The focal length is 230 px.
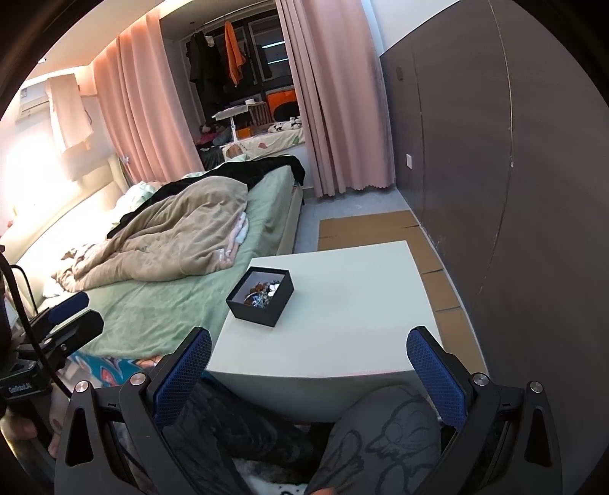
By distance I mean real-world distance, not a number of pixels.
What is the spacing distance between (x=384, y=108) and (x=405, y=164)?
0.504m

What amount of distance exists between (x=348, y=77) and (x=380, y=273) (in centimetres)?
162.2

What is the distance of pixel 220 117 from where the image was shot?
5.682ft

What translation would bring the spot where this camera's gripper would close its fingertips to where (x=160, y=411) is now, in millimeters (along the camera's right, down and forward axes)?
(-52, 15, -73)

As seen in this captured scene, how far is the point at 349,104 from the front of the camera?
1.464m

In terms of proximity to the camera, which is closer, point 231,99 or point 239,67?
point 239,67

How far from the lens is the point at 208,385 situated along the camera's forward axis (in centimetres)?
42.3

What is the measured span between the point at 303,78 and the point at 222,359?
1789mm

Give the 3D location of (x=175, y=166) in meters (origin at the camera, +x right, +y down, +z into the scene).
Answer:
(-1.288, -0.930, 1.880)

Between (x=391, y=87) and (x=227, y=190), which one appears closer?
(x=227, y=190)

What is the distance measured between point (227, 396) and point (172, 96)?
2.279m

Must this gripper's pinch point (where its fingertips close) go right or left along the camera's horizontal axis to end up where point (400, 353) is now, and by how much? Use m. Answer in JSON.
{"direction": "right", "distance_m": 0.155}

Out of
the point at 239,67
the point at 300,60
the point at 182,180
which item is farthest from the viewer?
the point at 239,67

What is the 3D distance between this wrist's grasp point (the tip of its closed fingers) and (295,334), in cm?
33.1

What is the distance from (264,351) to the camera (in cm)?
42.1

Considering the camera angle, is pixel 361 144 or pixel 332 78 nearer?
pixel 332 78

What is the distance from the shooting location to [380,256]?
570 mm

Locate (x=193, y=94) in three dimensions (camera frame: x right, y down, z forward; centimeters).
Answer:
(-143.4, -211.0, 213.2)

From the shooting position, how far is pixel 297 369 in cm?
37.5

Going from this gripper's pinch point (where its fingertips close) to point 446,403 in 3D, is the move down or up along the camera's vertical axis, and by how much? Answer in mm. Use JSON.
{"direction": "down", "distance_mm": 18}

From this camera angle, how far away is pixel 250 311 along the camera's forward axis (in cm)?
45.9

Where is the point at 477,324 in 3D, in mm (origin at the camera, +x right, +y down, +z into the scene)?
(672, 249, 729)

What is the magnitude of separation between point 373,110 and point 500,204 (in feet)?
4.376

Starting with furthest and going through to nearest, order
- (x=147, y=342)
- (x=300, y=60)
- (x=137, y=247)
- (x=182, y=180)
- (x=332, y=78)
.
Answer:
(x=332, y=78) > (x=300, y=60) > (x=182, y=180) > (x=137, y=247) > (x=147, y=342)

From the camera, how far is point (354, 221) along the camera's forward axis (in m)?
1.616

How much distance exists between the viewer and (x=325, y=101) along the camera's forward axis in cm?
144.4

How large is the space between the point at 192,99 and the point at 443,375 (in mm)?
3269
